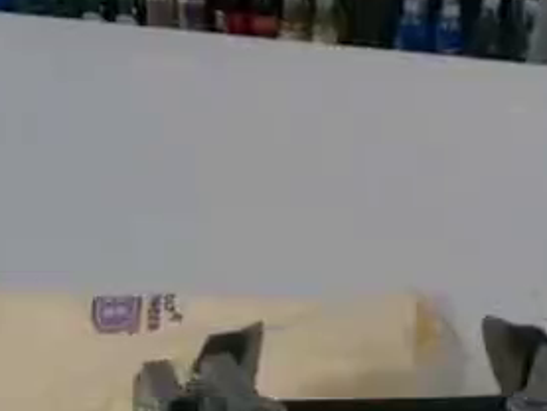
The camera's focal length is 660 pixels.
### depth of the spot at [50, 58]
596 mm

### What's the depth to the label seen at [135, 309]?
353 mm

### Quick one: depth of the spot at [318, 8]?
1370 mm

